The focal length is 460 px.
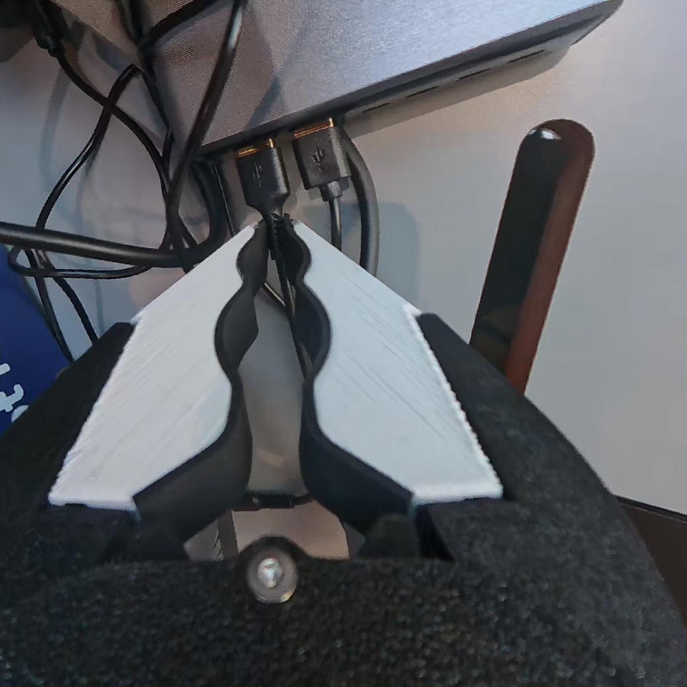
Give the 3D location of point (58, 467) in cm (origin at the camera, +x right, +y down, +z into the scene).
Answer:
(-4.2, 1.8, 6.5)

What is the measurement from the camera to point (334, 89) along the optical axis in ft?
0.36

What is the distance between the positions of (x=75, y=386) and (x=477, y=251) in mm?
129

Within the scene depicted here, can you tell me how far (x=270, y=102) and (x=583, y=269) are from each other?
110mm

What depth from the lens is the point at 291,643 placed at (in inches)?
2.00

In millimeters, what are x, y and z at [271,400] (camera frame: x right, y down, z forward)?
(-32, 22, 193)

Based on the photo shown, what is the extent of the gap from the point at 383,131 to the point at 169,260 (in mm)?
82

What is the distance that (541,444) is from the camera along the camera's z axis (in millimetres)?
79

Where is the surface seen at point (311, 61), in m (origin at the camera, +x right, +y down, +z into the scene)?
(-0.008, -0.071, 0.108)

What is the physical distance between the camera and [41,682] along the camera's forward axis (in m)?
0.04

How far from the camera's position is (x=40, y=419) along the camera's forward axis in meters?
0.07

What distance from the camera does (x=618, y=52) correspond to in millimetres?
132

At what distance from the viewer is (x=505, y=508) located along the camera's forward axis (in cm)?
7.1

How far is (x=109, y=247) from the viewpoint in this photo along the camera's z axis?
0.387 feet

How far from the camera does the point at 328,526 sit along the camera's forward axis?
0.689 ft
